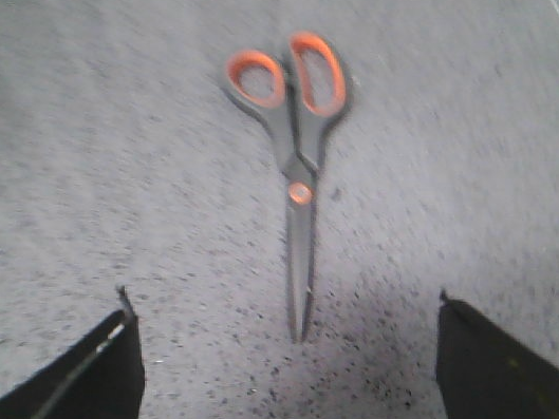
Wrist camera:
A string stretched from the spot at x=124, y=90 to the spot at x=110, y=113 would measure 1.9 cm.
The scissors at pixel x=293, y=158 is at a depth of 29.9 cm.
Looking through the camera, the speckled counter at pixel x=73, y=170 is about 29.8 cm away.
The distance between the lens and the spot at x=110, y=113 is 31.5 cm.
Relative to the camera, the spot at x=277, y=300 sits at a depth of 27.0 cm.
In this image, the depth of the spot at x=282, y=282 is roughly 27.4 cm.
